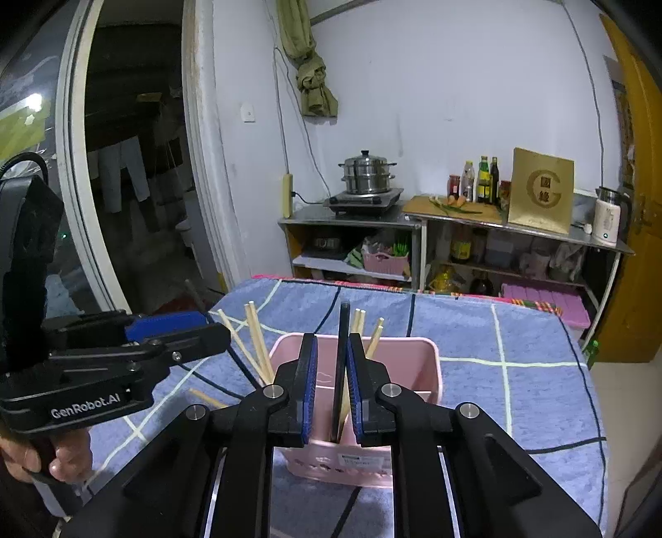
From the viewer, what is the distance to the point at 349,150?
1451 mm

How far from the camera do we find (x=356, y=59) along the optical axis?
1.122 m

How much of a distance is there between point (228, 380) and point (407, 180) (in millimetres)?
1397

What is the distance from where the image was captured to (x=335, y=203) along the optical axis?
118.2 centimetres

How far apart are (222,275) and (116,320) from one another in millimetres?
1260

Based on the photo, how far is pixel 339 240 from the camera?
1391mm

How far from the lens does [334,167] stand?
1553 mm

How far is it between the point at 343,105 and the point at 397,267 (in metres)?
1.065

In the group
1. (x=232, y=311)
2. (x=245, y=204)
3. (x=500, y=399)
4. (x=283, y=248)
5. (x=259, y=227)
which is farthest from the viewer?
(x=283, y=248)

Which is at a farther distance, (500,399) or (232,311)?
(232,311)

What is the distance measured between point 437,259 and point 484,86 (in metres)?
1.054

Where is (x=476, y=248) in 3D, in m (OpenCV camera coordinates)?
(0.799, -0.160, 1.221)

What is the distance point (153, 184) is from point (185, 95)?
1.993 meters

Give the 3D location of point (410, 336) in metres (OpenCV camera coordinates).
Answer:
(0.137, 0.099, 0.409)

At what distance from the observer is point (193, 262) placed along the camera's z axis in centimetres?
269.5

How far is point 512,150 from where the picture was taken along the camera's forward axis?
97.2 centimetres

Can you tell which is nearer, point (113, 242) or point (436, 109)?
point (436, 109)

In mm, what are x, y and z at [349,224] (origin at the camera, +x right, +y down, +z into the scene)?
(90, -244, 1141)

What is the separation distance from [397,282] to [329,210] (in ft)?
1.708

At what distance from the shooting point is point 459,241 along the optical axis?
124.4 centimetres

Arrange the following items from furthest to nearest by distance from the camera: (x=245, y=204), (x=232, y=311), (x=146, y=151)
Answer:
(x=146, y=151)
(x=245, y=204)
(x=232, y=311)

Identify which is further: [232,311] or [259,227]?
[259,227]

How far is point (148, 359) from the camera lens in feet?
0.286
